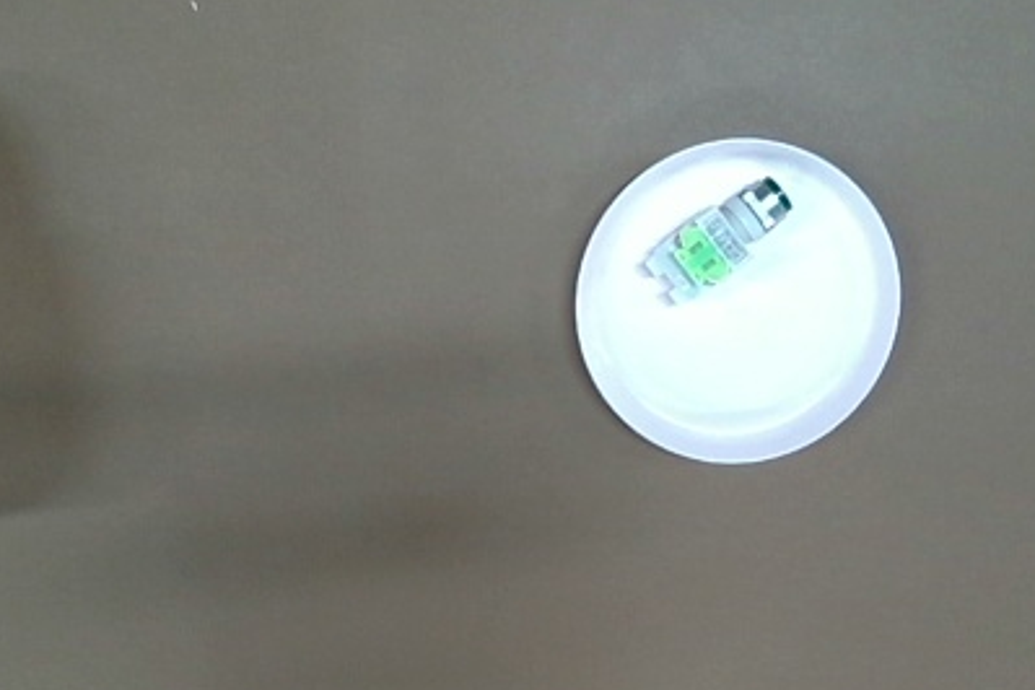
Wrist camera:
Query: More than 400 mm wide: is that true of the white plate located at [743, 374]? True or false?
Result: false
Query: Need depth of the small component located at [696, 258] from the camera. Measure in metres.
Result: 0.551 m
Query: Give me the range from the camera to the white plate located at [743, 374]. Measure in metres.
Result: 0.595 m
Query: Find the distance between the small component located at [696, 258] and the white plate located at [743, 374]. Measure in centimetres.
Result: 8.2 cm
